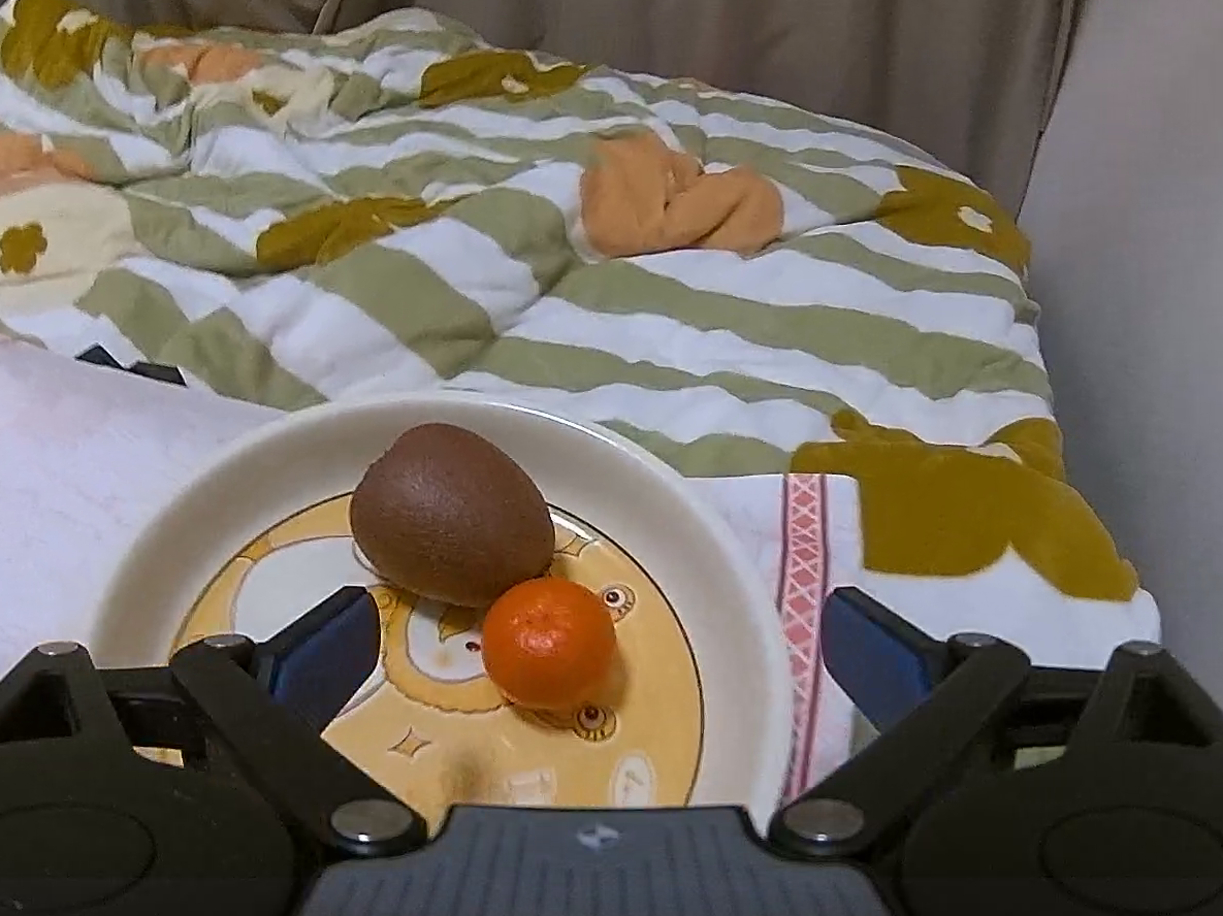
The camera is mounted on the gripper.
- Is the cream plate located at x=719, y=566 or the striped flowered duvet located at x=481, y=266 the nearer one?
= cream plate
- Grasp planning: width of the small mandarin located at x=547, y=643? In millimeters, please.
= 37
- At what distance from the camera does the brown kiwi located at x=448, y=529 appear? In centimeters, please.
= 21.5
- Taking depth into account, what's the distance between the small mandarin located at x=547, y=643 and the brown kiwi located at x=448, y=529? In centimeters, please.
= 4.4
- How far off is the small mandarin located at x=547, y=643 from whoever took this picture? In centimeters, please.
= 19.7
